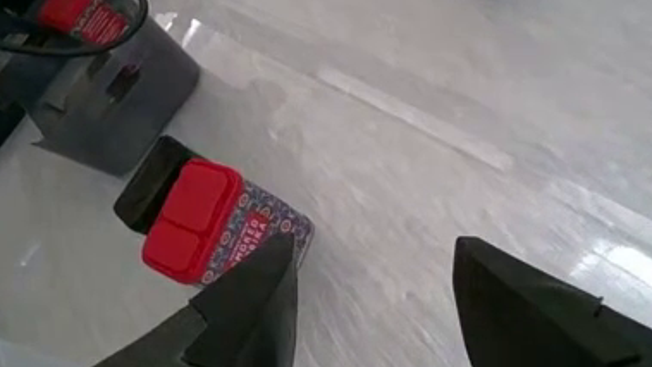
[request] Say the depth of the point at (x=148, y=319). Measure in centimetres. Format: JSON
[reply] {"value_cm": 41.0}
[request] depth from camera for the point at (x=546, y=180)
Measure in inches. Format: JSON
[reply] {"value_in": 11.7}
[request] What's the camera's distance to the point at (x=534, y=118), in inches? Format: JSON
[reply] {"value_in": 12.5}
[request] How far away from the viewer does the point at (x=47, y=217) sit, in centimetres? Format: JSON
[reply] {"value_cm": 54.6}
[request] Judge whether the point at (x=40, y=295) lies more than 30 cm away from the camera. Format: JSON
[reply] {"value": true}
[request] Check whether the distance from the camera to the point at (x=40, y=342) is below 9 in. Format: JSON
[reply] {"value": false}
